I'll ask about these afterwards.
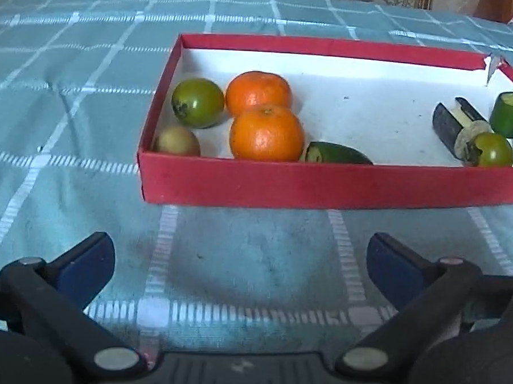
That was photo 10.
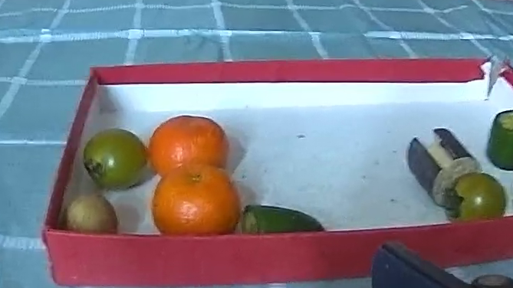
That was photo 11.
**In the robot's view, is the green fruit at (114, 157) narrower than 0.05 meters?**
yes

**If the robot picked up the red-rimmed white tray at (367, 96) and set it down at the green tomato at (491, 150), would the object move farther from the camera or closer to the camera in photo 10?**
closer

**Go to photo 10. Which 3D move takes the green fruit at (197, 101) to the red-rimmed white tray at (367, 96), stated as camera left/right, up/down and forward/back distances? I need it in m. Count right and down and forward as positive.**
0.135, -0.011, 0.071

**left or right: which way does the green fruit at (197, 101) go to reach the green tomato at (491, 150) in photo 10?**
right

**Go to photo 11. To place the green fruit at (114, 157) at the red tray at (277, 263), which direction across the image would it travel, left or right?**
right

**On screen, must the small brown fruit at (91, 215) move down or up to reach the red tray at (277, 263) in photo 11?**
down

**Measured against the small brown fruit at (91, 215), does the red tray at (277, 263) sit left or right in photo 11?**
right

